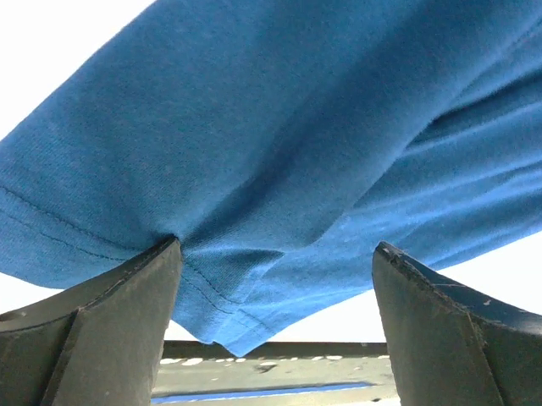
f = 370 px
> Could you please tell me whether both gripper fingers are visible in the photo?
Yes, both are visible.
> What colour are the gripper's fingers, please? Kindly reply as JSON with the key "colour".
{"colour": "black"}
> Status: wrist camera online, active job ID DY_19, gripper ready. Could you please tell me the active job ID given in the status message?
DY_19
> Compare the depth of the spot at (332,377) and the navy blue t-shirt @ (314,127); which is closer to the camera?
navy blue t-shirt @ (314,127)
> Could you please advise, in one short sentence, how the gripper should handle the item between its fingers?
Pinch a fold of the fabric gently and lift it slowly so it doesn't slip or snag.
